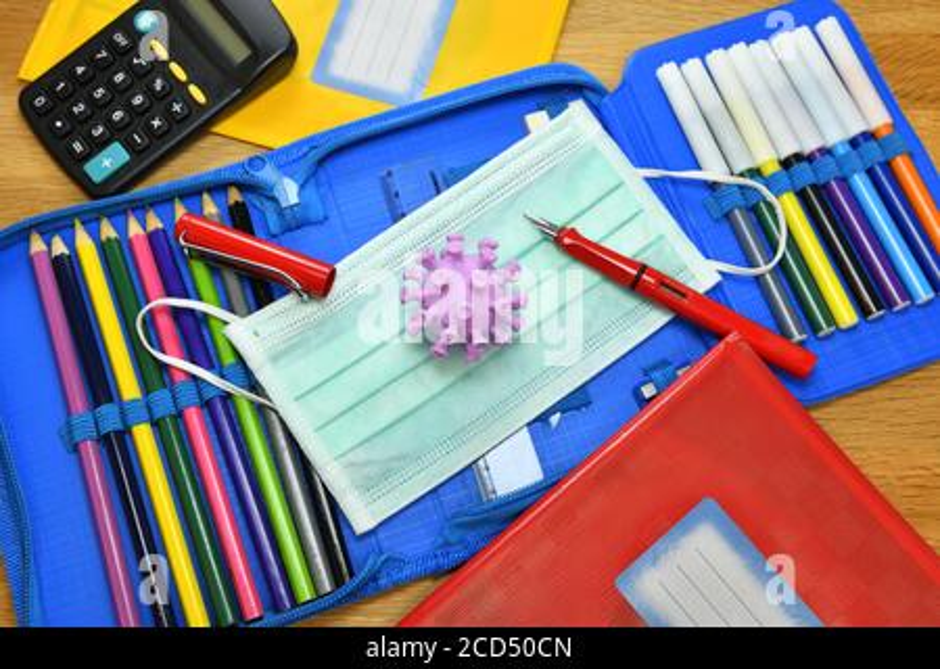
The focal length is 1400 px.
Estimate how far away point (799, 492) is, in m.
0.550
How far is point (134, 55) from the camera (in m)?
0.593
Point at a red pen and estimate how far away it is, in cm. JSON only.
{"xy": [679, 300], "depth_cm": 57.4}
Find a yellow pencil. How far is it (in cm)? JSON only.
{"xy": [143, 431], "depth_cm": 55.9}
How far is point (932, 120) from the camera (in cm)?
61.4
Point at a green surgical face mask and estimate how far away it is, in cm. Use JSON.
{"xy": [456, 400], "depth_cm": 56.9}
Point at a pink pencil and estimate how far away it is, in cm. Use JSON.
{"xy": [199, 431], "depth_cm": 56.1}
